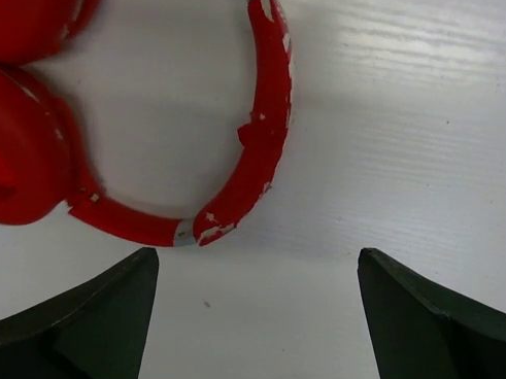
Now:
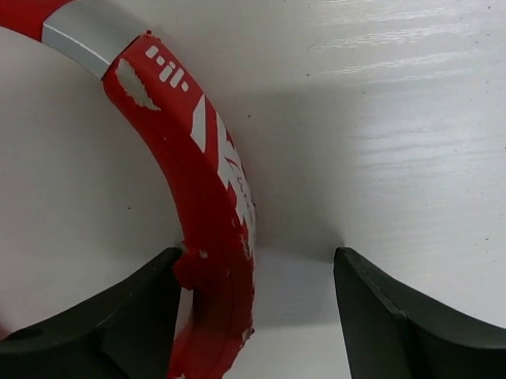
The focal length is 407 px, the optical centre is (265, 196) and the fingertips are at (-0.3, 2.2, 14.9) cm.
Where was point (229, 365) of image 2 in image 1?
[247, 211]
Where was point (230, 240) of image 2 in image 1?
[281, 110]
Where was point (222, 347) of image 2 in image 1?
[248, 192]
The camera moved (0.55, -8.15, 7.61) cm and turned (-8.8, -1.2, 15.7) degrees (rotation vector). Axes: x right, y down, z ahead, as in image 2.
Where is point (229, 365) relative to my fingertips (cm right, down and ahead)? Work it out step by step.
Match in image 1: (247, 211)
Lens distortion: small
Corrected for the turn = (247, 211) rotated by (8.8, 1.2, -15.7) degrees = (252, 152)
Parallax in y = 152 - 365 = -213 px
Pixels from centre = 152 - 196 = -44 px
Depth = (focal length * move down - pixels from centre * move ahead) / parallax = (407 * (-8.15) - (-44) * 7.61) / (-213) = (-3317.05 - (-334.84)) / (-213) = -2982.21 / (-213) = 14.0 cm
Right of the camera = (x - centre x) * depth / focal length = (229 - 265) * 14.0 / 407 = -1.2 cm
Down from the camera = (y - centre y) * depth / focal length = (365 - 196) * 14.0 / 407 = 5.8 cm
Offset = (right, down, depth) - fingertips = (-1.2, 5.8, 14.0) - (-0.3, 2.2, 14.9) = (-0.9, 3.6, -0.9) cm
Between the fingers? maybe
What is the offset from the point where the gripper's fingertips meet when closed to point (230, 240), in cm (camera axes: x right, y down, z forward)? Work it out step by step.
Match in image 1: (281, 110)
Lens distortion: small
Corrected for the turn = (281, 110) rotated by (8.8, 1.2, -15.7) degrees = (257, 40)
Parallax in y = 40 - 240 = -200 px
Pixels from centre = 40 - 196 = -156 px
Depth = (focal length * move down - pixels from centre * move ahead) / parallax = (407 * (-8.15) - (-156) * 7.61) / (-200) = (-3317.05 - (-1187.16)) / (-200) = -2129.89 / (-200) = 10.6 cm
Right of the camera = (x - centre x) * depth / focal length = (230 - 265) * 10.6 / 407 = -0.9 cm
Down from the camera = (y - centre y) * depth / focal length = (240 - 196) * 10.6 / 407 = 1.1 cm
Offset = (right, down, depth) - fingertips = (-0.9, 1.1, 10.6) - (-0.3, 2.2, 14.9) = (-0.6, -1.1, -4.3) cm
Between the fingers? no
